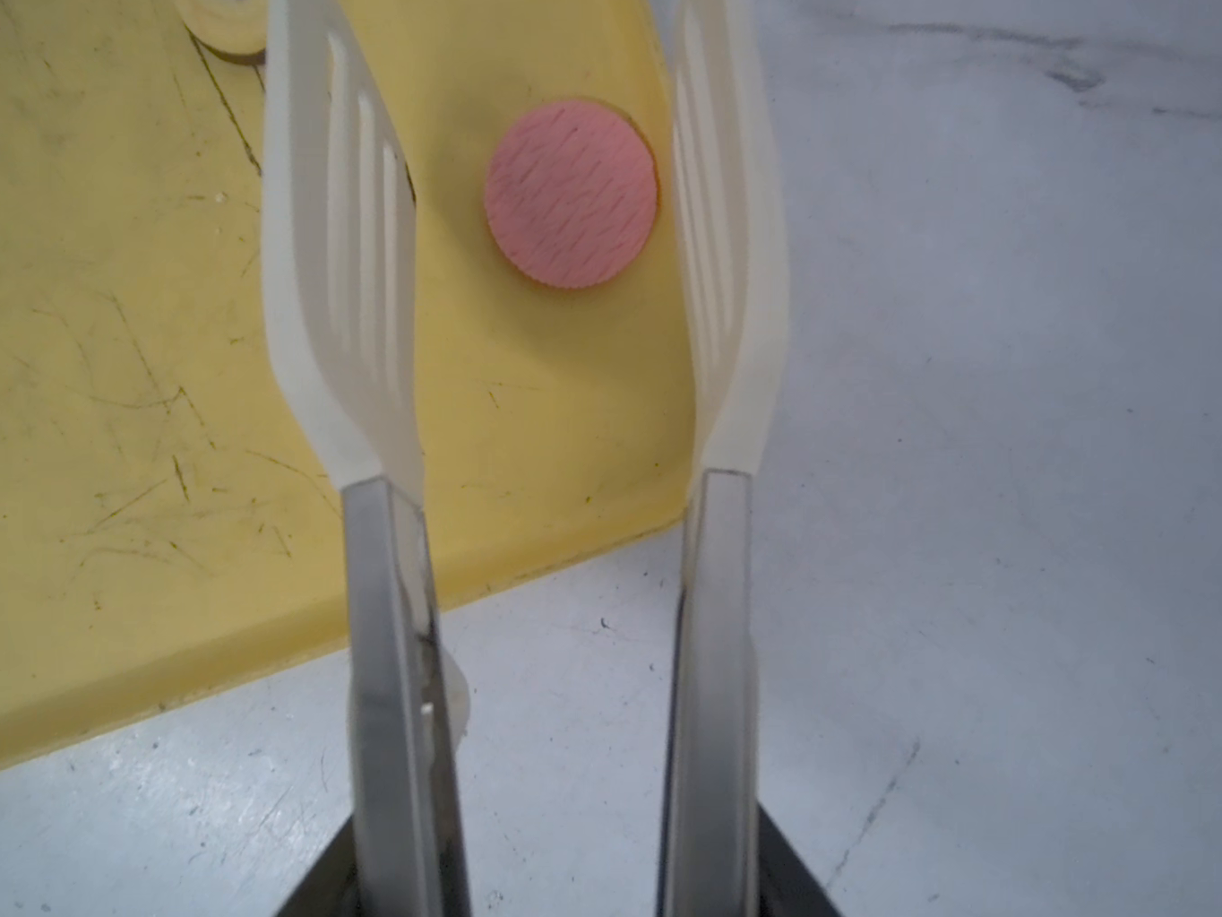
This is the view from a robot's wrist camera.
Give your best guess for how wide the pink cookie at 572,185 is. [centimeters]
4.2 cm
